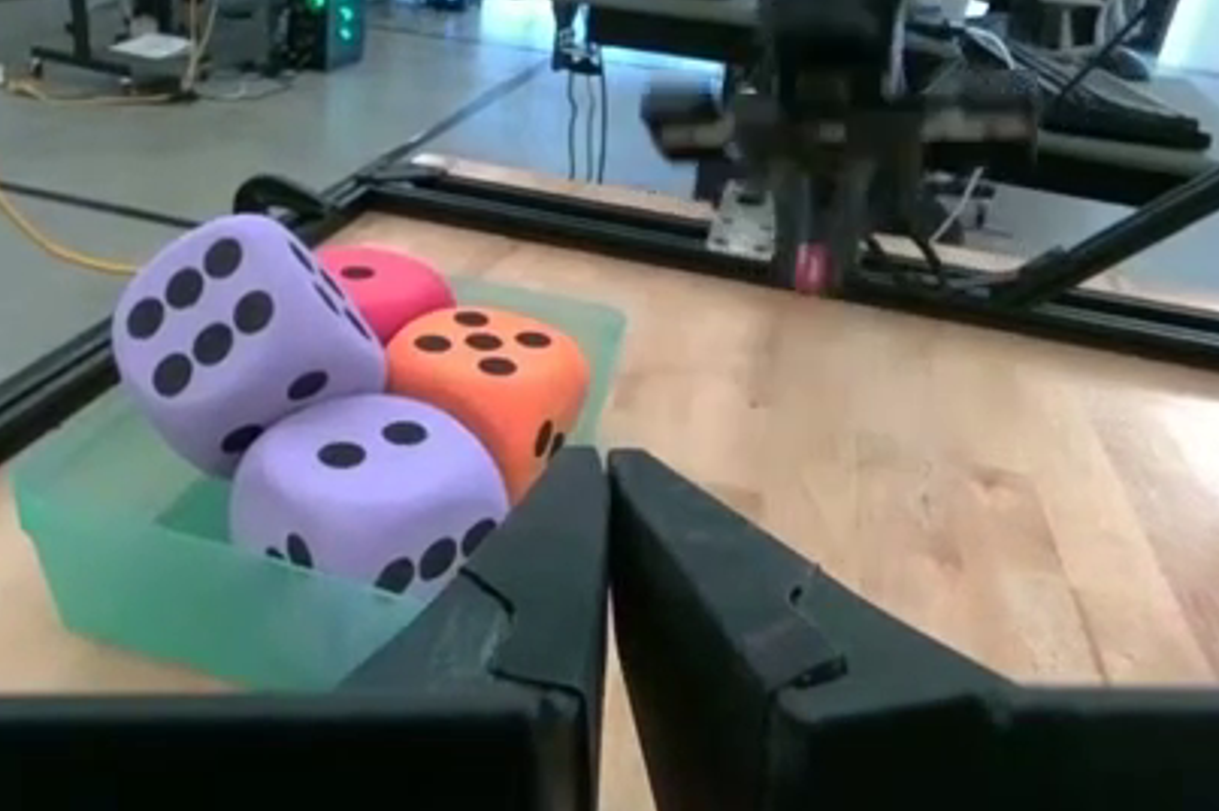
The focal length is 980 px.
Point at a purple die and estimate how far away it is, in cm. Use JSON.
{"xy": [246, 343], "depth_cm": 36.2}
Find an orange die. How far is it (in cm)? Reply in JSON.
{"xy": [482, 361], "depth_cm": 42.7}
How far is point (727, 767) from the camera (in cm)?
6.8
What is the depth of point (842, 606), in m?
0.069
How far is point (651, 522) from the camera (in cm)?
8.6
